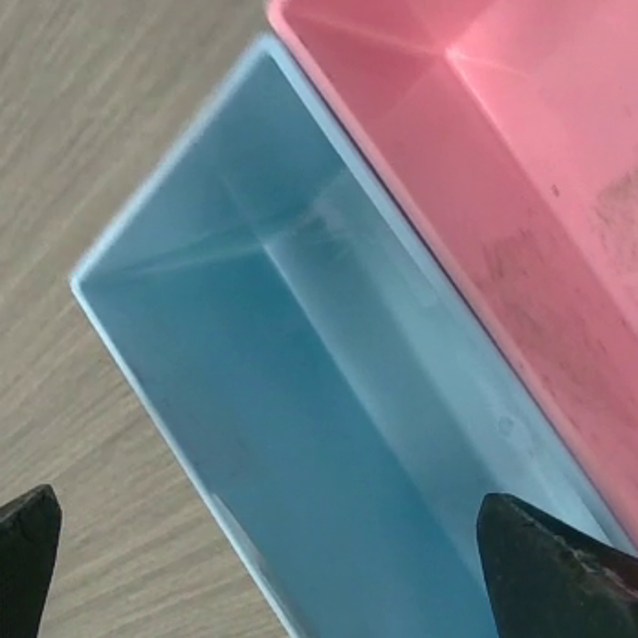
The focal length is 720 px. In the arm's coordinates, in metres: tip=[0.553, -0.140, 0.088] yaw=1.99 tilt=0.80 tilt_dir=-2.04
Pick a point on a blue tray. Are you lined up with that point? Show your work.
Blue tray: at (334, 402)
Spot straight below the gripper: (405, 420)
Offset right in the picture ~ -0.015 m
Offset up in the picture ~ 0.006 m
Picture right, in the arm's axes = (cos(yaw), sin(yaw)) = (cos(1.99), sin(1.99)) = (-0.407, 0.913)
Picture up, in the arm's axes = (-sin(yaw), cos(yaw)) = (-0.913, -0.407)
Move = offset right * picture right + offset up * picture up = -0.015 * (-0.407, 0.913) + 0.006 * (-0.913, -0.407) = (0.001, -0.016) m
Goal = tip + move = (0.553, -0.140) + (0.001, -0.016) = (0.554, -0.156) m
Length of the move = sqrt(0.001**2 + (-0.016)**2) = 0.016 m
Lined up (within 0.02 m)? 0.016 < 0.02, so yes
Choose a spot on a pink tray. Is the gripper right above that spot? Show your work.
Pink tray: at (627, 151)
Spot straight below the gripper: (405, 420)
Offset right in the picture ~ 0.050 m
Offset up in the picture ~ 0.071 m
Picture right, in the arm's axes = (cos(yaw), sin(yaw)) = (cos(1.99), sin(1.99)) = (-0.407, 0.913)
Picture up, in the arm's axes = (-sin(yaw), cos(yaw)) = (-0.913, -0.407)
Move = offset right * picture right + offset up * picture up = 0.050 * (-0.407, 0.913) + 0.071 * (-0.913, -0.407) = (-0.085, 0.017) m
Goal = tip + move = (0.553, -0.140) + (-0.085, 0.017) = (0.468, -0.123) m
Length of the move = sqrt((-0.085)**2 + 0.017**2) = 0.087 m
Lined up (within 0.02 m)? 0.087 >= 0.02, so no
